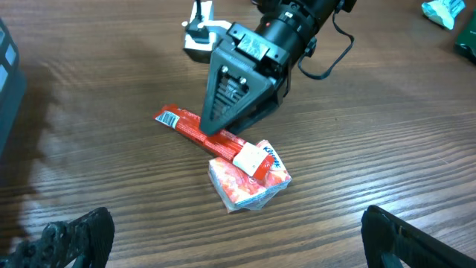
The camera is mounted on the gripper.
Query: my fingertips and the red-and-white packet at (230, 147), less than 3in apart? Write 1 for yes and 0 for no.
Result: 0
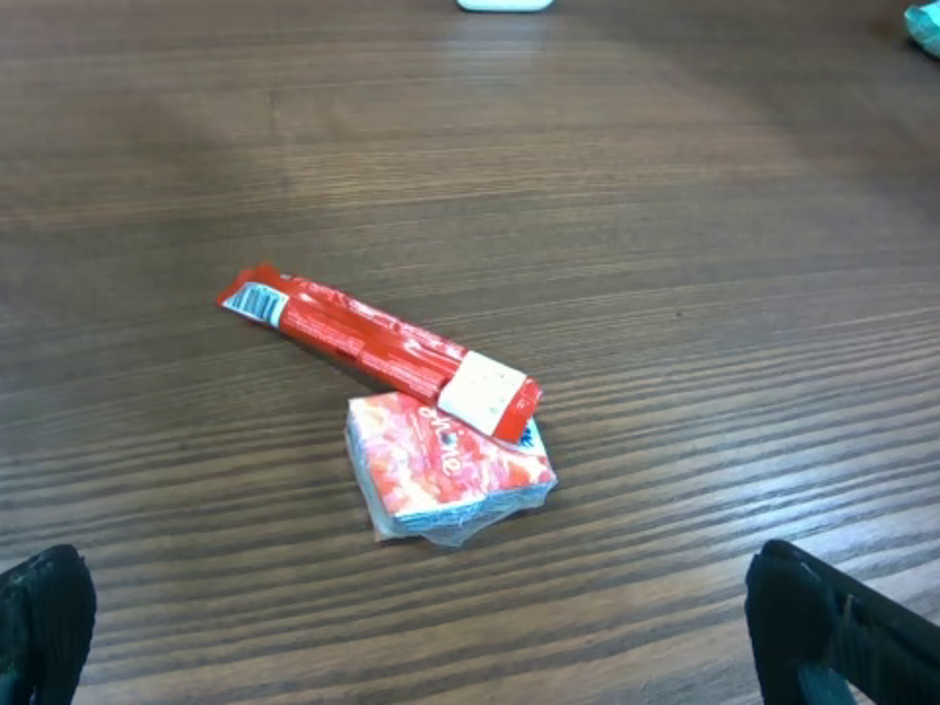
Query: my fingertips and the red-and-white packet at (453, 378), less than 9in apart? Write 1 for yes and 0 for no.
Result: 1
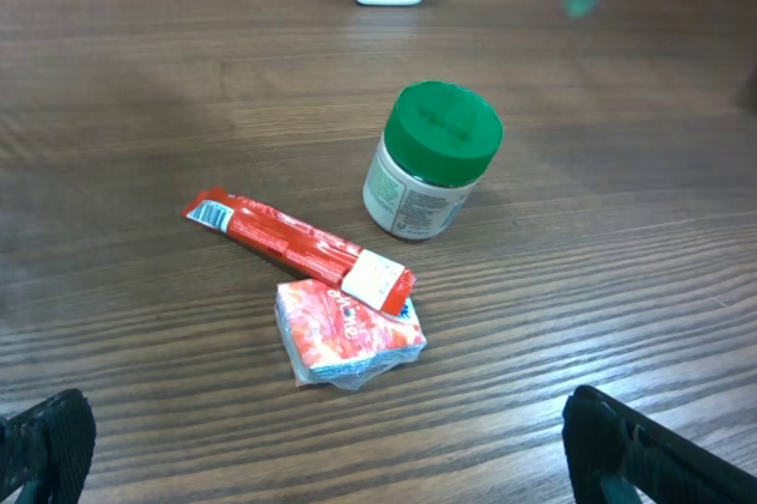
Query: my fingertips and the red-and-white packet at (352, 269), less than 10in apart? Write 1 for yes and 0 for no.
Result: 1
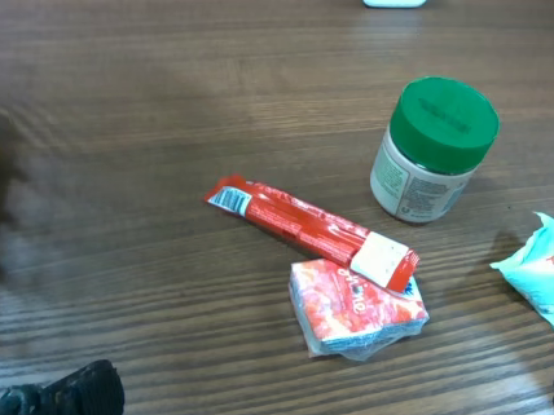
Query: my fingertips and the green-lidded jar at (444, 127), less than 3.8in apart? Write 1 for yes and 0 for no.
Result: 0
